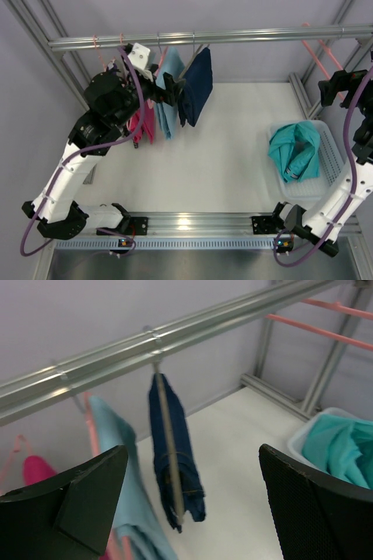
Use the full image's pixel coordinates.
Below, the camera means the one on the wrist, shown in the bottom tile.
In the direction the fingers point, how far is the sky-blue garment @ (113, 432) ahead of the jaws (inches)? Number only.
5.4
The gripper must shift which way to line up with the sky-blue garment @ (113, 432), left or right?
left
